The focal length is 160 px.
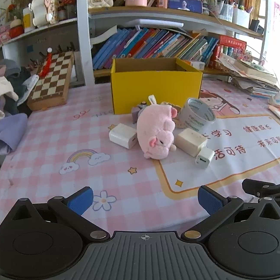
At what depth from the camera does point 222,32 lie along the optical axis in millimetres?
785

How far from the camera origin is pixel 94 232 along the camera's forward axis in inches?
2.37

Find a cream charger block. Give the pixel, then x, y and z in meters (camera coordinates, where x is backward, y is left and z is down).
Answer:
(190, 141), at (-0.298, -0.098, 0.002)

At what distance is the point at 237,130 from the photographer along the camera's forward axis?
14.94 inches

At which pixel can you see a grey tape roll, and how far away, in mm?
(197,117), 321 mm

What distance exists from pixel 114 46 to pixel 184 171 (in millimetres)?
620

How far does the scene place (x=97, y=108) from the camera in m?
0.462

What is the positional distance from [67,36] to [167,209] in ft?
3.077

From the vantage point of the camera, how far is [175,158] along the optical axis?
302 mm

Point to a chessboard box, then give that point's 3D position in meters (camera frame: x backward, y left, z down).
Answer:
[52,80], at (-0.491, 0.318, -0.220)

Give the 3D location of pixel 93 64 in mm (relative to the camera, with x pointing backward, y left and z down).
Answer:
(-661, 215, -347)

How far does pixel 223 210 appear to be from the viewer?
7.2 centimetres

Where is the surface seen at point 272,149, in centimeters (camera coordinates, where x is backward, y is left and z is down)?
(-32.0, -35.4, 1.9)

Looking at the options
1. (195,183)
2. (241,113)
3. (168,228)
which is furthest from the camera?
(241,113)

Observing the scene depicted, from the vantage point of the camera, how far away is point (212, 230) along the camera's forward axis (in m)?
0.058

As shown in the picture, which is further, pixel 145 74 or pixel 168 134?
pixel 145 74

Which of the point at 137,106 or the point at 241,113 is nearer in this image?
the point at 137,106

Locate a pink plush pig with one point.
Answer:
(156, 131)

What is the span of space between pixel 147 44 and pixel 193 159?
59.0 centimetres

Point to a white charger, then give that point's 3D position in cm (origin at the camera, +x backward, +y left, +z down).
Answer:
(123, 136), at (-31.7, 3.3, -0.8)

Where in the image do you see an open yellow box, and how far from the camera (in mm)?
(156, 86), 390 mm

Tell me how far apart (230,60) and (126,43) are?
549 mm

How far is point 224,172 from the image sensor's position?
271 mm
